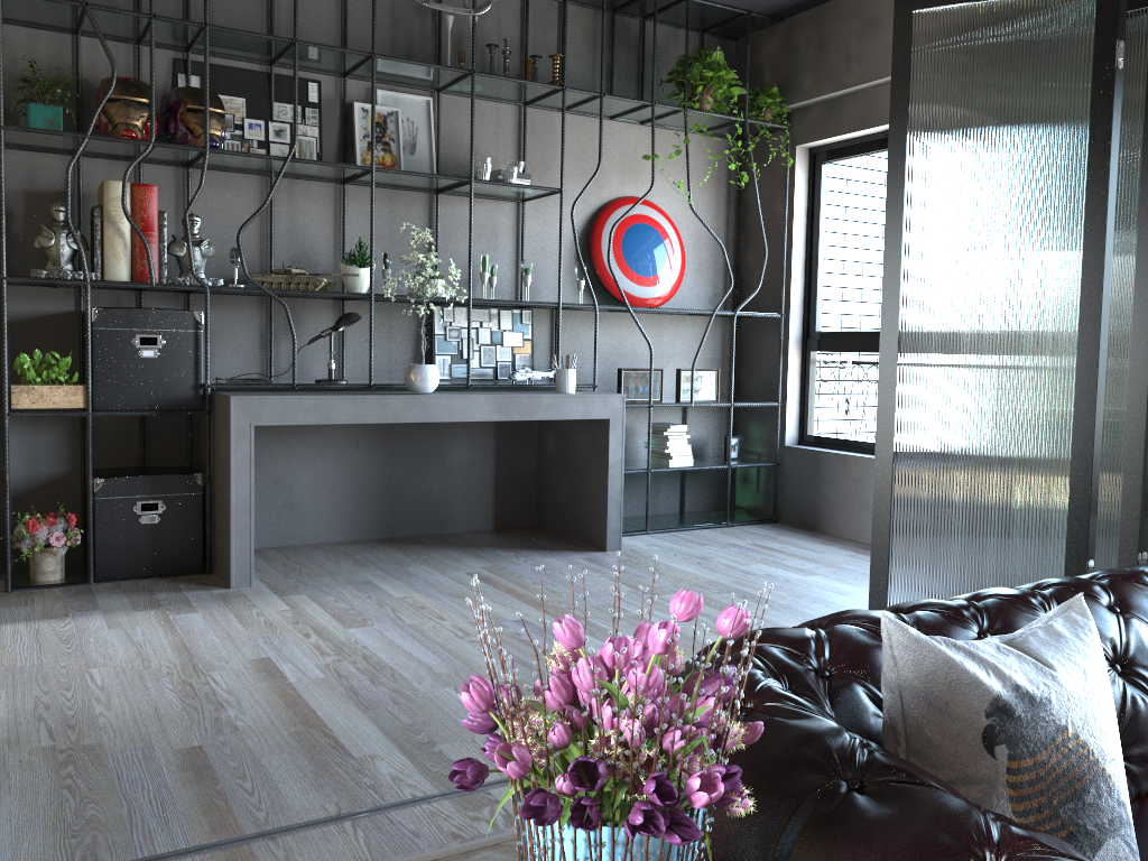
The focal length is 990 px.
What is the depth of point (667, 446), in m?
6.366
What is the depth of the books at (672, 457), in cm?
638.5
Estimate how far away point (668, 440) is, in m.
6.373
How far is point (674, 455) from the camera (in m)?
6.373
